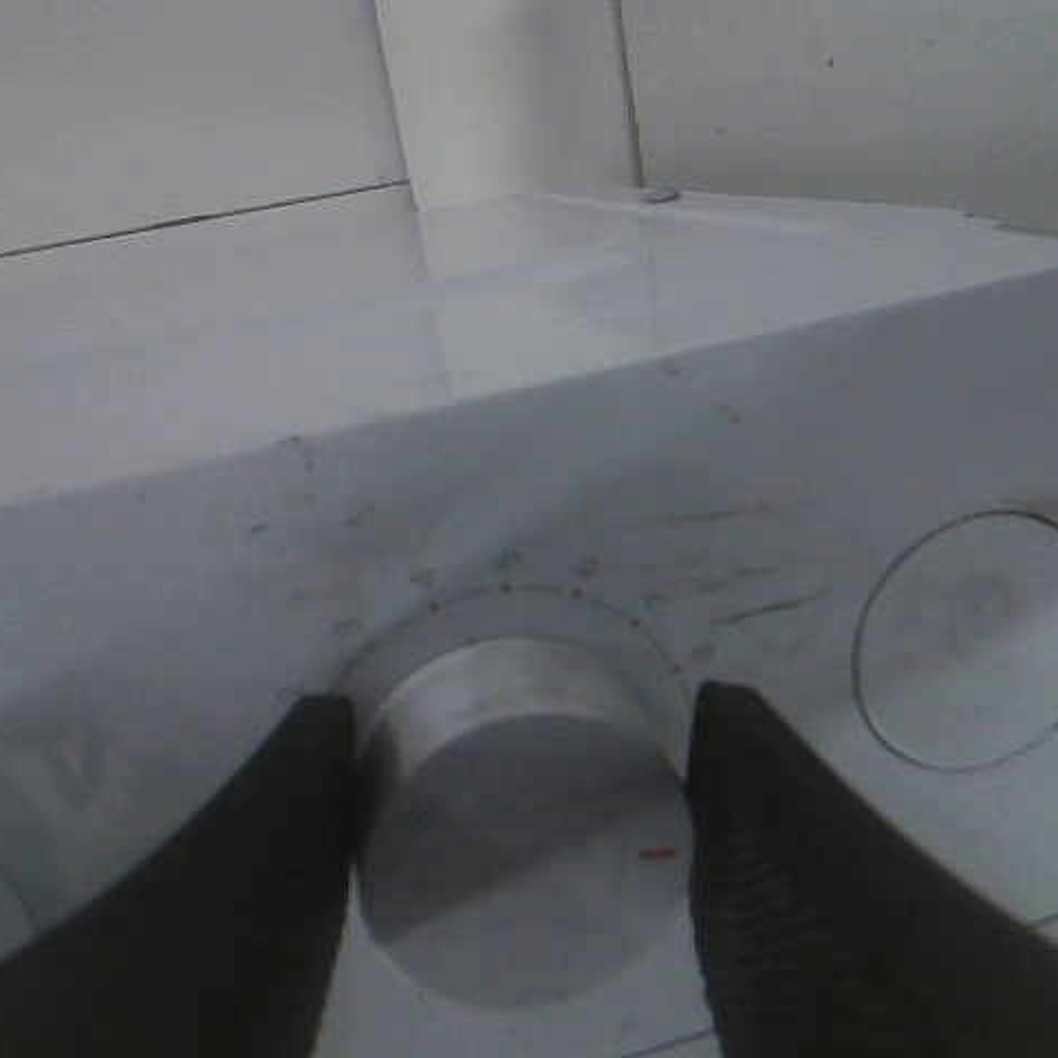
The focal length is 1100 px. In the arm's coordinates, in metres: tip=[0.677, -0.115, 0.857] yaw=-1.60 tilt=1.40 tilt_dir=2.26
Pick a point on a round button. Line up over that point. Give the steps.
Round button: at (979, 640)
Going straight down, the gripper lands at: (518, 772)
Gap right in the image ≈ -0.007 m, ignoring height (the point only appears right of the landing spot because of the viewpoint)
Gap up in the image ≈ -0.011 m, ignoring height (the point only appears above the landing spot because of the viewpoint)
Image right, in the arm's axes = (cos(yaw), sin(yaw)) = (cos(-1.60), sin(-1.60)) = (-0.029, -1.000)
Image up, in the arm's axes = (-sin(yaw), cos(yaw)) = (1.000, -0.029)
Move = gap right × image right + gap up × image up = -0.007 × (-0.029, -1.000) + (-0.011) × (1.000, -0.029) = (-0.011, 0.007) m
Goal = tip + move = (0.677, -0.115) + (-0.011, 0.007) = (0.666, -0.108) m
Distance to move = √((-0.011)² + 0.007²) = 0.013 m
Lined up already (within 0.02 m)? 0.013 < 0.02, so yes
